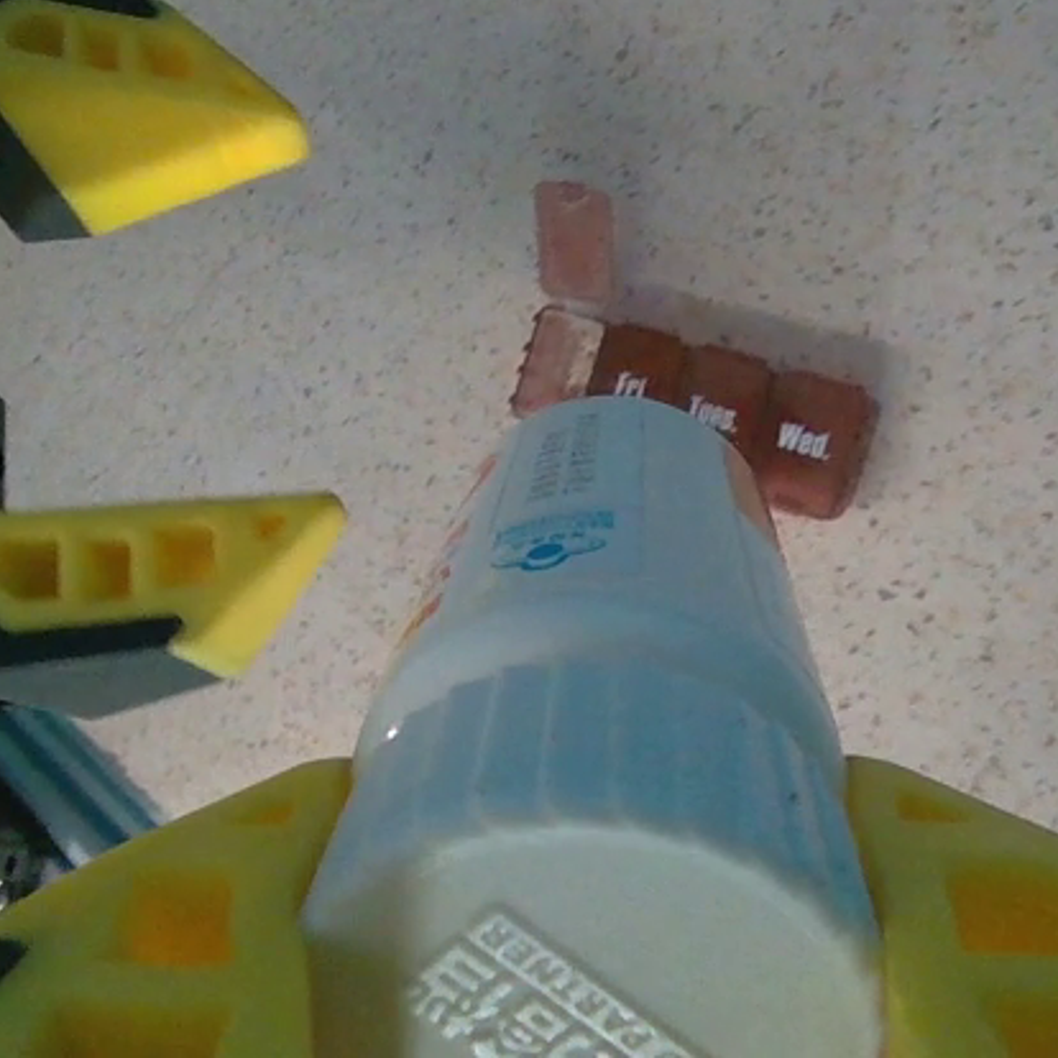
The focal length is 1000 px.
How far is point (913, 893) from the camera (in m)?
0.07
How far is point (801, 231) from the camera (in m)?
0.31
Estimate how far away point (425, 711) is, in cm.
7.7
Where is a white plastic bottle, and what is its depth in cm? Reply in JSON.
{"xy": [591, 854], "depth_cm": 6.1}
